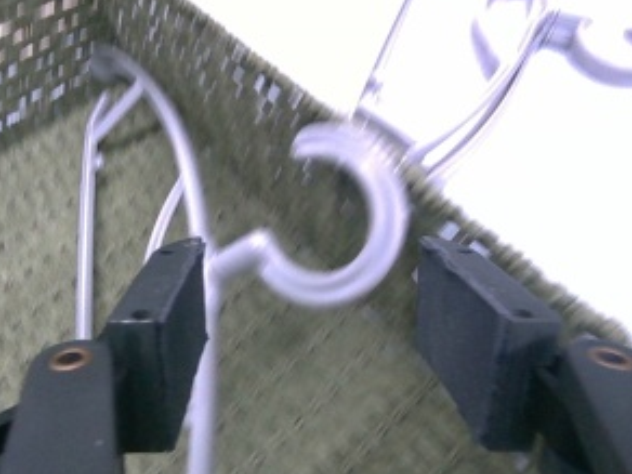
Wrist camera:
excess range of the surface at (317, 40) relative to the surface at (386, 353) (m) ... 0.116
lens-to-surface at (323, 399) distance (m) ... 0.232
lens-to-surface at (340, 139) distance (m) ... 0.169
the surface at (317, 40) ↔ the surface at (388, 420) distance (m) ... 0.274
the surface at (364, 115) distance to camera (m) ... 0.323
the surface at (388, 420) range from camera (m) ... 0.228
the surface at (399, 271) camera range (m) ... 0.211
